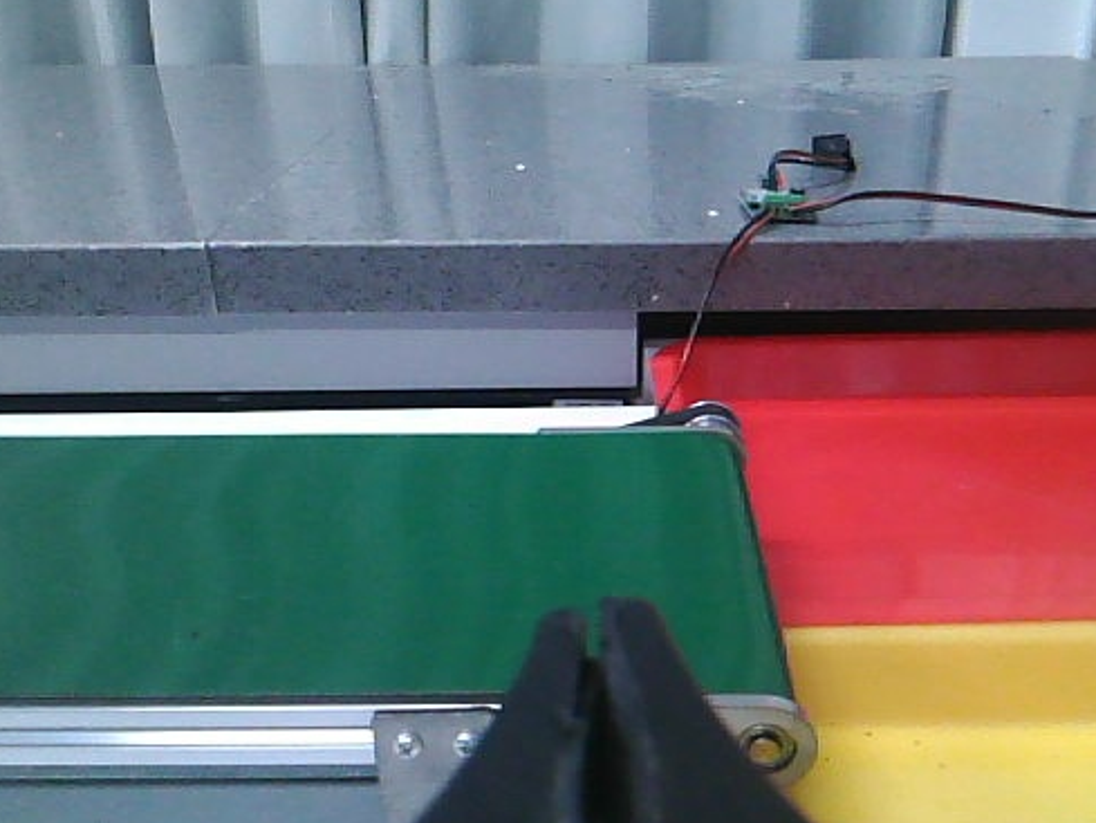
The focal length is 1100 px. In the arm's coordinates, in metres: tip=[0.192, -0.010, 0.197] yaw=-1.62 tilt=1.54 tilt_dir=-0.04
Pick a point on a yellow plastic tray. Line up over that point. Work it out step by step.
Yellow plastic tray: at (1070, 788)
Spot straight below the gripper: below the image
Gap right in the image ≈ 0.137 m
Gap up in the image ≈ 0.178 m
Image right, in the arm's axes = (cos(yaw), sin(yaw)) = (cos(-1.62), sin(-1.62)) = (-0.049, -0.999)
Image up, in the arm's axes = (-sin(yaw), cos(yaw)) = (0.999, -0.049)
Move = gap right × image right + gap up × image up = 0.137 × (-0.049, -0.999) + 0.178 × (0.999, -0.049) = (0.171, -0.146) m
New position = tip + move = (0.192, -0.010) + (0.171, -0.146) = (0.363, -0.156) m
Length of the move = √(0.171² + (-0.146)²) = 0.225 m
Already lined up (within 0.02 m)? 0.225 ≥ 0.02, so no
